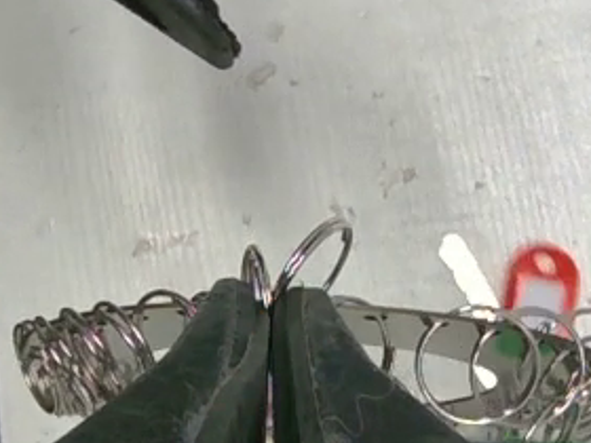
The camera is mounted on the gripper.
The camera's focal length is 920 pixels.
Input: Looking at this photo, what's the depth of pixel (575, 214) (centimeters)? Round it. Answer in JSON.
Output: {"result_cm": 30}
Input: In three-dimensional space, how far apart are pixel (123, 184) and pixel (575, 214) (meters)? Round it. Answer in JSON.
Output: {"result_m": 0.15}
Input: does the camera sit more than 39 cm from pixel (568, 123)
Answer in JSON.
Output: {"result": false}
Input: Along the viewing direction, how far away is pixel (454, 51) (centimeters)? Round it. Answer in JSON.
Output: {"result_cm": 31}
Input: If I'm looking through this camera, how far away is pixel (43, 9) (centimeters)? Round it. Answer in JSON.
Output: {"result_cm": 34}
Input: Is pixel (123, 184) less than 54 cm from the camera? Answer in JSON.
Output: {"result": true}
